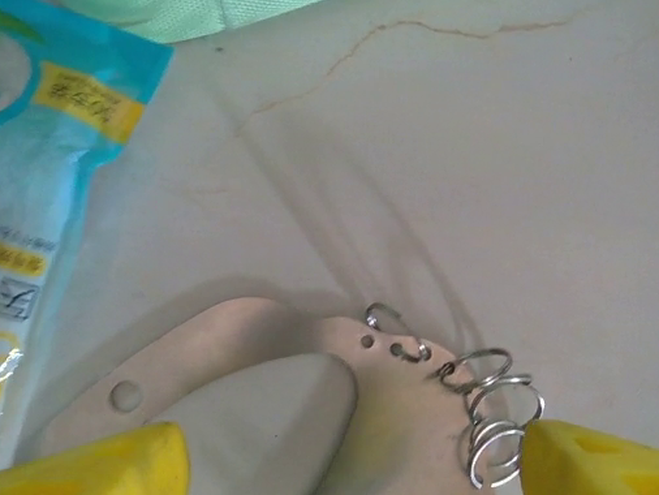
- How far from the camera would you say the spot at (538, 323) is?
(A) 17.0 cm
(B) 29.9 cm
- A
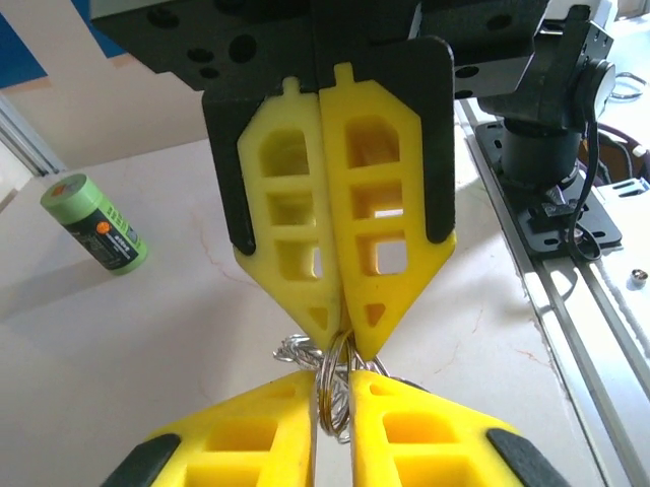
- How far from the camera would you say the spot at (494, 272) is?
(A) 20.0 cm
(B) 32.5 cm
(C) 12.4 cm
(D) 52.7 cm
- B
